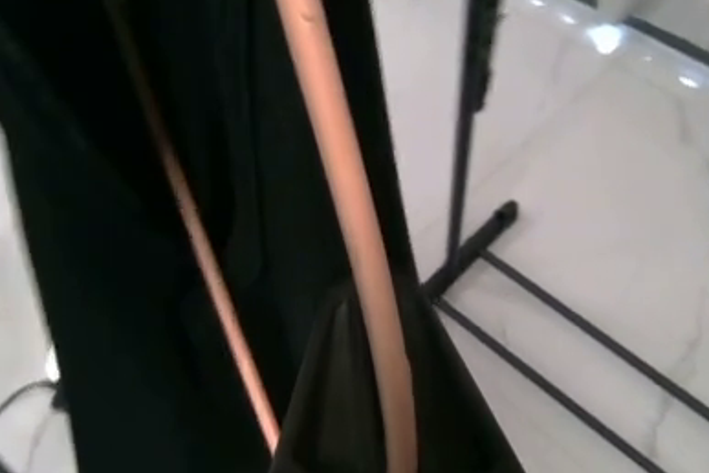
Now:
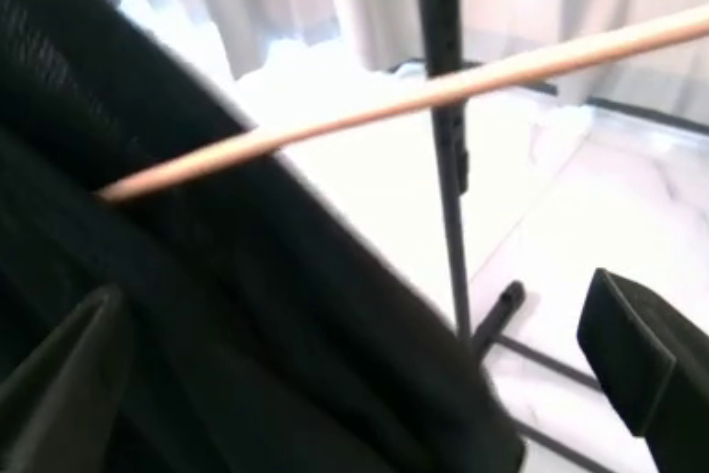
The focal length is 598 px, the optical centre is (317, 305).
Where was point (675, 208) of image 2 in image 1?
[683, 151]
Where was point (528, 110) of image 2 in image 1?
[561, 20]
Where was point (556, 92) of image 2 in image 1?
[595, 4]
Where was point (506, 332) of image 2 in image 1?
[493, 249]
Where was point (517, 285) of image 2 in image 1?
[512, 204]
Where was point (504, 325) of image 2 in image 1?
[493, 242]
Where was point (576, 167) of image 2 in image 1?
[596, 91]
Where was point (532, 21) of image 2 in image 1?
out of view
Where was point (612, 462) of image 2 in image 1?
[564, 384]
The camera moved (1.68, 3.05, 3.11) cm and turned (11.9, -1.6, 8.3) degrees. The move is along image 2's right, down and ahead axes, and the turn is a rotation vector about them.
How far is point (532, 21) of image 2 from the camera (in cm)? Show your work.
In image 1: out of view, so can't triangulate
Depth by eye ≈ 143.8 cm
